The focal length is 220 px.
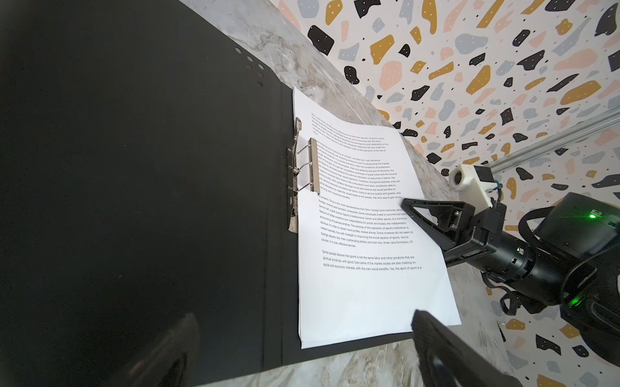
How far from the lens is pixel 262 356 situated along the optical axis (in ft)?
0.510

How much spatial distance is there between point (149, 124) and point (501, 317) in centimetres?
86.4

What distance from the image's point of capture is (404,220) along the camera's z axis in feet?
1.010

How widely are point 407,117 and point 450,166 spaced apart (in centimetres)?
28.6

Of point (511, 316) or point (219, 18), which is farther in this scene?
point (511, 316)

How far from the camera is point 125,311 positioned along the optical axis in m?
0.116

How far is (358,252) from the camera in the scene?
0.879ft

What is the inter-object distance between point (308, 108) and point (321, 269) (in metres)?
0.215

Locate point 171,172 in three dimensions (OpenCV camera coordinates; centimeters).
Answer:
(-9.8, -2.1, 15.6)

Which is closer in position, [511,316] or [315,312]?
[315,312]

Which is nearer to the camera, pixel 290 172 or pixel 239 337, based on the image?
pixel 239 337

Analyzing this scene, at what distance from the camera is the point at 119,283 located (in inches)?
4.67

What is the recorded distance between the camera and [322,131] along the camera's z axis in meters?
0.318

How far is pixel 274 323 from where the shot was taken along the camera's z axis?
0.170 meters

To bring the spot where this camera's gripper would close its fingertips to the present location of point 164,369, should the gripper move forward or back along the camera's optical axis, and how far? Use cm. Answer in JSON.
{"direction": "back", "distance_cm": 2.2}

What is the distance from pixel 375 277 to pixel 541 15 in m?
0.567

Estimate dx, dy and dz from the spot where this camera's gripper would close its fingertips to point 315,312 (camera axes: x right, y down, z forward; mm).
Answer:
(10, 44, 106)

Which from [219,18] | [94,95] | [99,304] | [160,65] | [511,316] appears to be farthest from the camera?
[511,316]

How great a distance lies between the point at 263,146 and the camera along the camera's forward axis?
226mm

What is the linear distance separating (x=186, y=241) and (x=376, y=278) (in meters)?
0.213

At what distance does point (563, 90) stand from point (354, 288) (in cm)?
71.3

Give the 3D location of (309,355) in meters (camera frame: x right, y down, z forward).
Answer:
(0.003, 0.121, 0.183)

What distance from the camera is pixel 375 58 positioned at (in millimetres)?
471

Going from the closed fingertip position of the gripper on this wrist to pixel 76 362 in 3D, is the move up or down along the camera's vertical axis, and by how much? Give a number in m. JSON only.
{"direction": "down", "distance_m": 0.018}

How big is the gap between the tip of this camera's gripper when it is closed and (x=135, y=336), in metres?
0.094

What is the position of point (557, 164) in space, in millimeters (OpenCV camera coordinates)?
(720, -103, 617)

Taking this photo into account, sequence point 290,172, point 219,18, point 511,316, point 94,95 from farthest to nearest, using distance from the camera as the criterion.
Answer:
1. point 511,316
2. point 219,18
3. point 290,172
4. point 94,95
